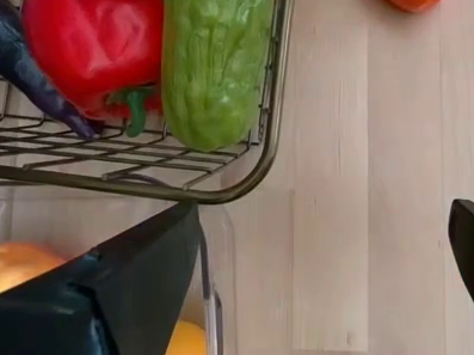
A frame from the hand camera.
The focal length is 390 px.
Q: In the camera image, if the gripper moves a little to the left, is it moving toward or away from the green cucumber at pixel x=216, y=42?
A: Toward
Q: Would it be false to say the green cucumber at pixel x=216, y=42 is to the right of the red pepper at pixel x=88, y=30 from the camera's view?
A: No
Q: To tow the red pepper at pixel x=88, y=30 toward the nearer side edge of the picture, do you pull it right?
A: No
